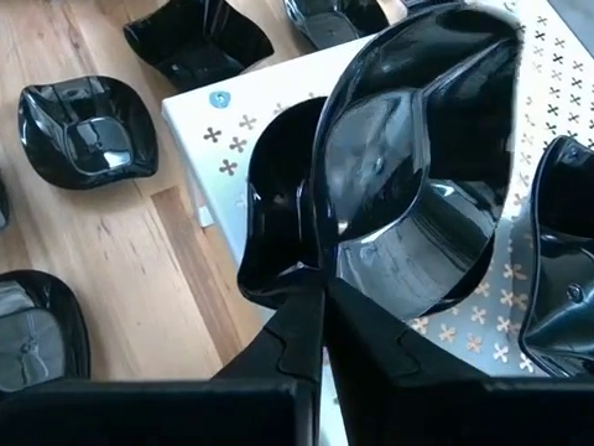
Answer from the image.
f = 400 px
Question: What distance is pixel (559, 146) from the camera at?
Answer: Close to 14.9 cm.

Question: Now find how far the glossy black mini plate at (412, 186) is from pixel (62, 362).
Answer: Estimated: 22.6 cm.

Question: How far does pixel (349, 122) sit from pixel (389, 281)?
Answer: Estimated: 5.1 cm.

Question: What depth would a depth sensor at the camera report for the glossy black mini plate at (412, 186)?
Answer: About 13.0 cm from the camera.

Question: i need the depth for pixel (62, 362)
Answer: Roughly 23.3 cm from the viewpoint.

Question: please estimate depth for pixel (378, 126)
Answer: It's about 12.2 cm away.

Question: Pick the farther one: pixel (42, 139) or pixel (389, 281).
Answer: That's pixel (42, 139).

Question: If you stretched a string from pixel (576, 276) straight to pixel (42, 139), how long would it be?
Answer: That's roughly 30.8 cm.

